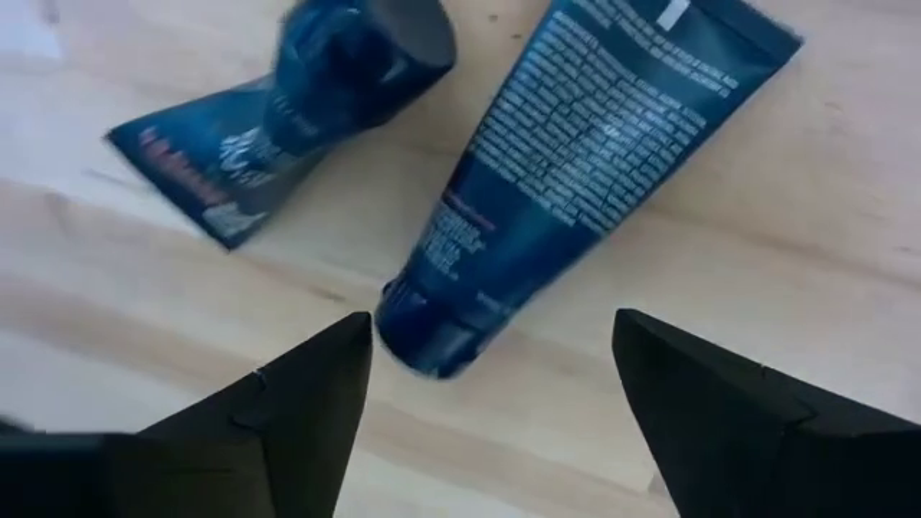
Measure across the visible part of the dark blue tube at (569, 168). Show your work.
Actual span ~ 3.7 cm
Edge pixels: (498, 96), (621, 221)
Span in the image = sqrt((621 - 498)**2 + (221 - 96)**2) = 175 px
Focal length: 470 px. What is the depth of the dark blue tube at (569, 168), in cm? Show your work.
Distance = focal length * actual span / span in the image = 470 * 3.7 / 175 = 9.9 cm
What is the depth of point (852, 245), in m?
0.102
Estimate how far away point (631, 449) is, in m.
0.140
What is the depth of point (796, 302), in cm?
11.0
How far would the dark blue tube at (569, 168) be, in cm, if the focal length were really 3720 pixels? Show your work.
Distance = focal length * actual span / span in the image = 3720 * 3.7 / 175 = 78.7 cm
